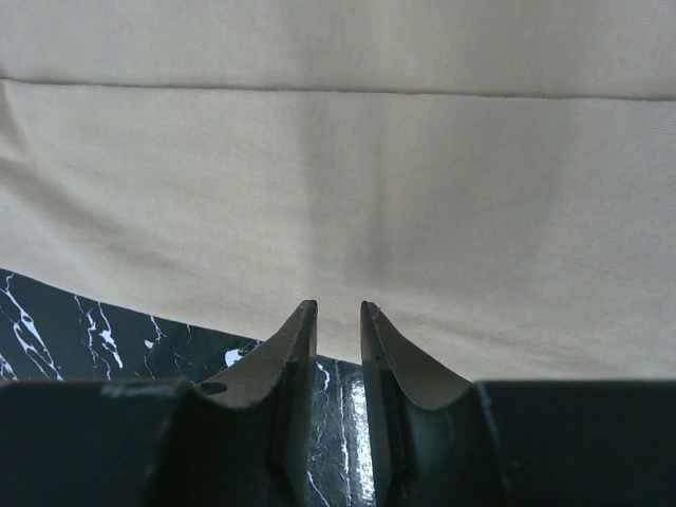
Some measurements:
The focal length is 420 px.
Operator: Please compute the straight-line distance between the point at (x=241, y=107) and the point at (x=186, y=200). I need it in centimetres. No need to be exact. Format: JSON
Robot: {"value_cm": 5}
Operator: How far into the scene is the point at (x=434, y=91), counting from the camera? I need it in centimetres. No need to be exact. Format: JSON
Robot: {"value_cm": 13}
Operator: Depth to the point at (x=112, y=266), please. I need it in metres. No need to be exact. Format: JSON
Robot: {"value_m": 0.21}
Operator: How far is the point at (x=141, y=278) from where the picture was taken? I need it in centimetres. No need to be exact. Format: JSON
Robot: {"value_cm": 21}
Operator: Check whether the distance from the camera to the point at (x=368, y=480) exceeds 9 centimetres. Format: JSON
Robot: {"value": true}
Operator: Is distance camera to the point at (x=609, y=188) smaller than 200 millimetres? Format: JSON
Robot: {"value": true}
